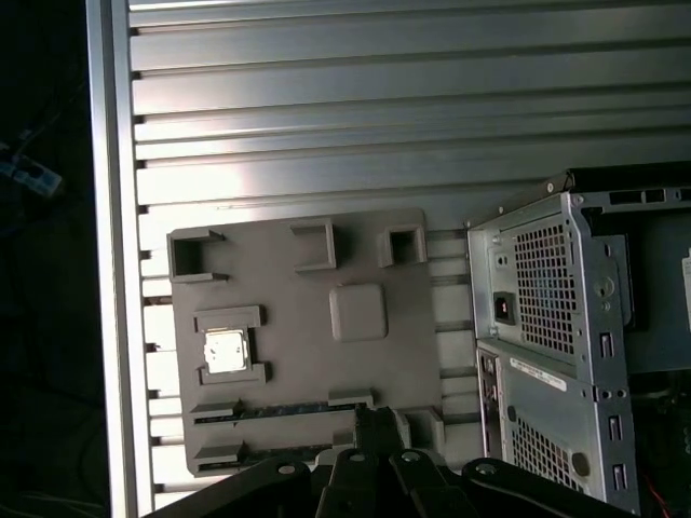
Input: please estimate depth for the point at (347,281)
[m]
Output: about 0.36 m
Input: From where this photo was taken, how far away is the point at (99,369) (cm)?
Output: about 118 cm
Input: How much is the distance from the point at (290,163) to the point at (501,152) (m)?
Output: about 0.18 m
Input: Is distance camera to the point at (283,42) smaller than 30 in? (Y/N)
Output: Y
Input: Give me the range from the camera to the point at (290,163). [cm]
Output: about 37 cm
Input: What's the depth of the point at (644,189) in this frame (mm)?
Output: about 203 mm
